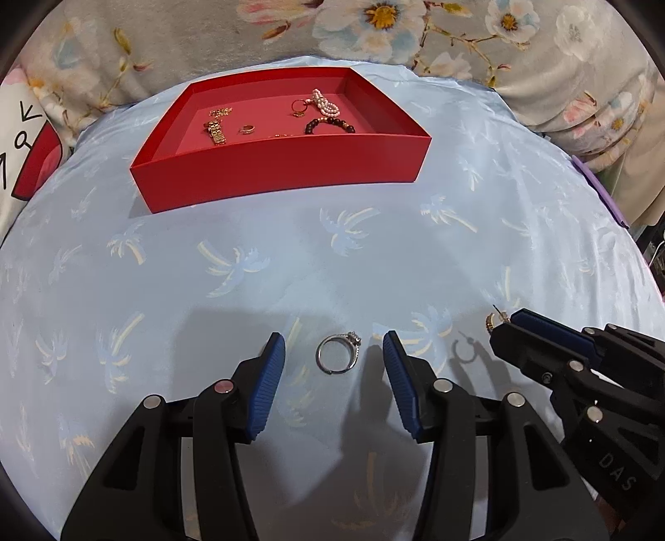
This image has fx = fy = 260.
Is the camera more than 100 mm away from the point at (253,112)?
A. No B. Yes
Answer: B
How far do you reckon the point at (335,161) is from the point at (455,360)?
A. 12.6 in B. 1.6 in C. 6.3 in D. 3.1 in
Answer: C
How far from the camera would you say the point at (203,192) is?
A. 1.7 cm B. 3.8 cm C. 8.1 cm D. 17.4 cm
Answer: D
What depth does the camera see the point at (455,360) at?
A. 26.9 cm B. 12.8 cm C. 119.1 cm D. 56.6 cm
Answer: B
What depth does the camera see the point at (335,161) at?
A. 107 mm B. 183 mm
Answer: B
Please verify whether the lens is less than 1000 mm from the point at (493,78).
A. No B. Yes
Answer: B
